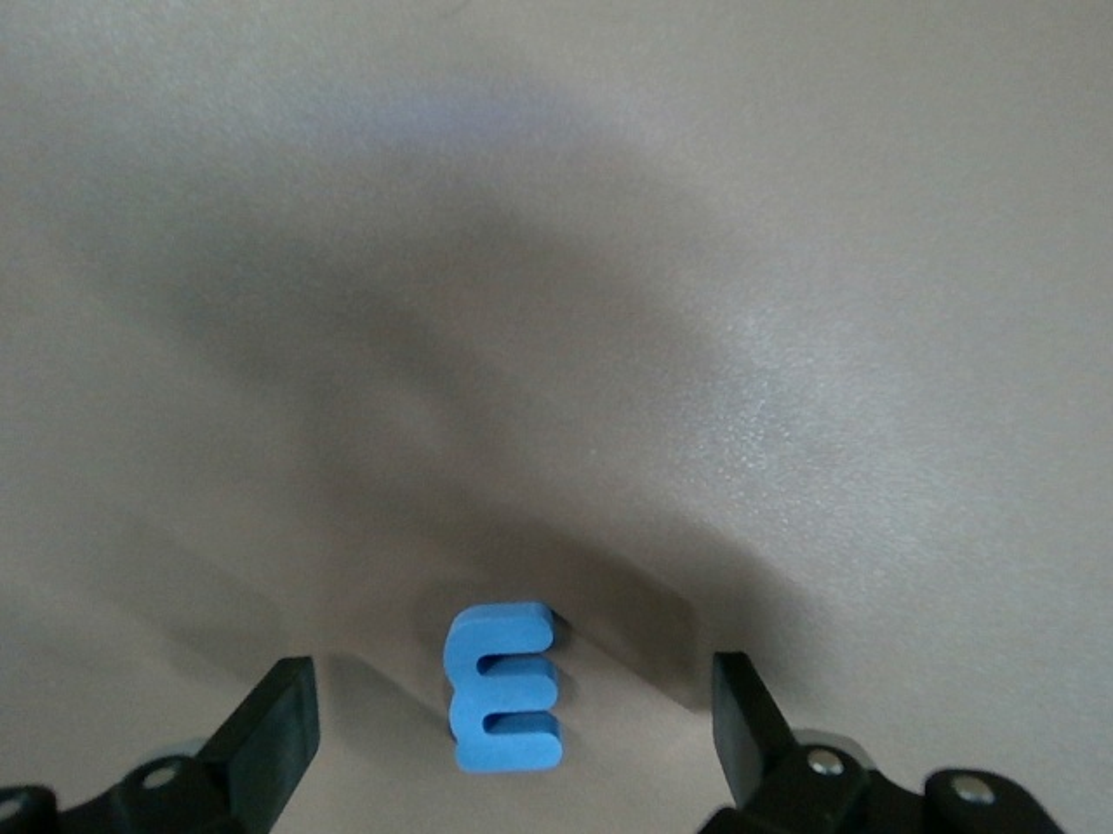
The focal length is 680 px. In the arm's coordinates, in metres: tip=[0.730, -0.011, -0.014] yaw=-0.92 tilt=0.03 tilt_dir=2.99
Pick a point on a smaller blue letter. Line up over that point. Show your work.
Smaller blue letter: pixel (505, 681)
Where the gripper would land: (516, 664)
Gap right in the picture ~ -0.001 m
Gap up in the picture ~ 0.005 m (measured in the arm's xy plane; from this camera angle, the point appears below the landing spot)
Picture right, in the arm's axes = (cos(yaw), sin(yaw)) = (cos(-0.92), sin(-0.92)) = (0.606, -0.796)
Picture up, in the arm's axes = (-sin(yaw), cos(yaw)) = (0.796, 0.606)
Move = gap right * picture right + gap up * picture up = -0.001 * (0.606, -0.796) + 0.005 * (0.796, 0.606) = (0.003, 0.004) m
New position = tip + move = (0.730, -0.011) + (0.003, 0.004) = (0.733, -0.007) m
Length of the move = sqrt(0.003**2 + 0.004**2) = 0.005 m
Lined up before moving (within 0.02 m)? 0.005 < 0.02, so yes
